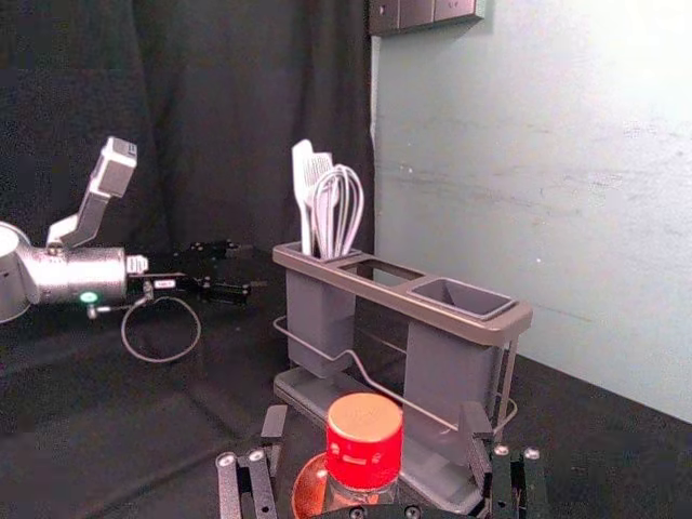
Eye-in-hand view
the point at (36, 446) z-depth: 0.381 metres
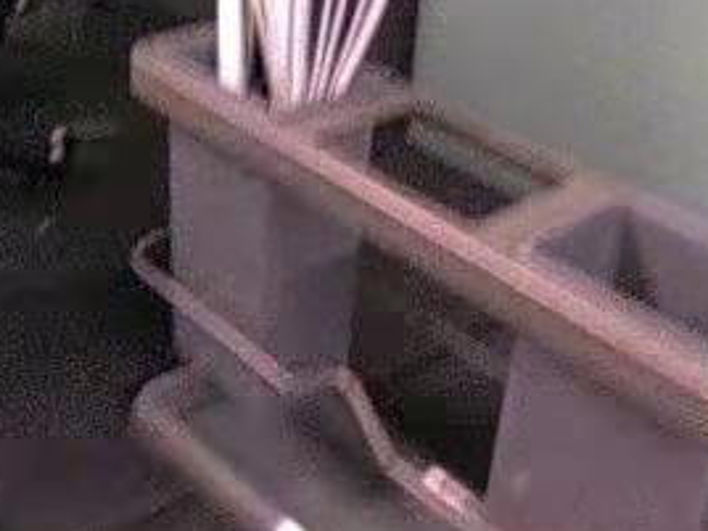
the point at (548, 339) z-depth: 0.245 metres
